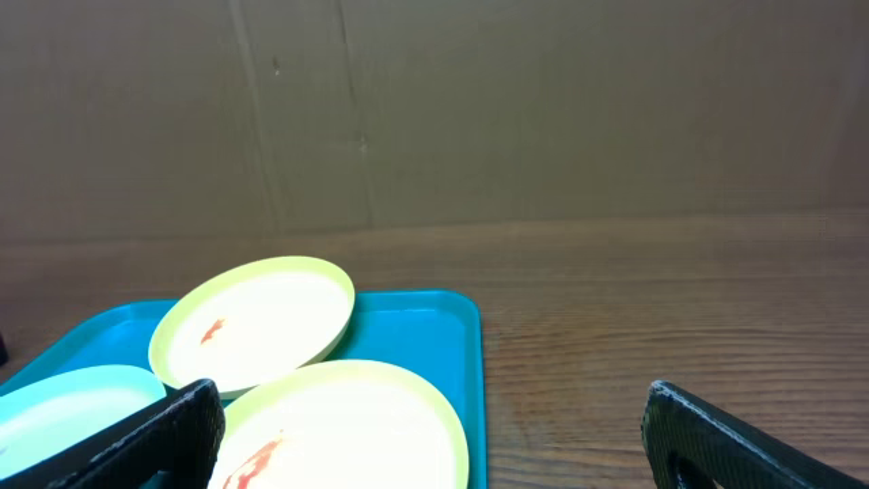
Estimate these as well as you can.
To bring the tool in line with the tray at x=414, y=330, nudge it left.
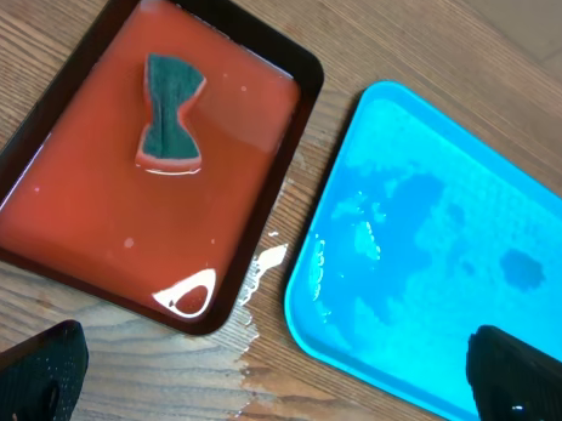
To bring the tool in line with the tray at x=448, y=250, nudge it right.
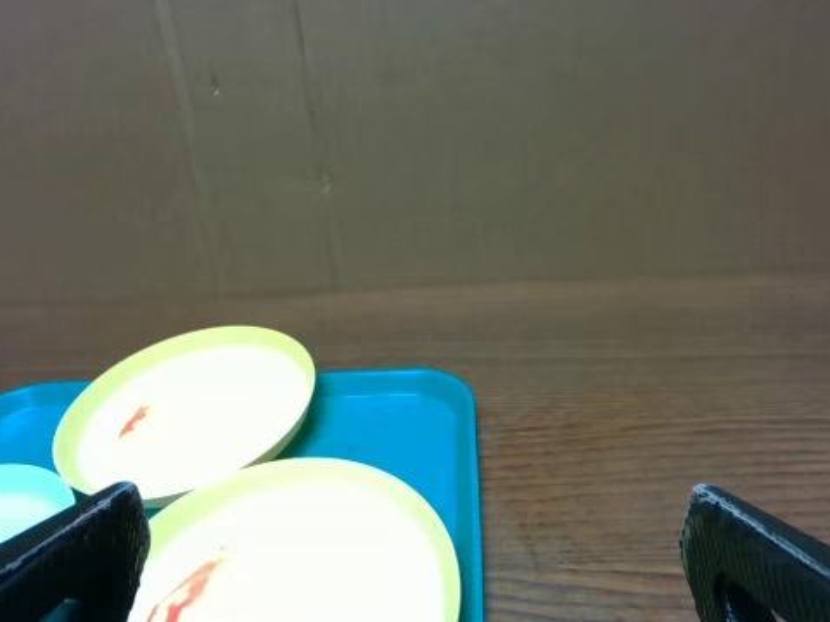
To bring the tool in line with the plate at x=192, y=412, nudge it left.
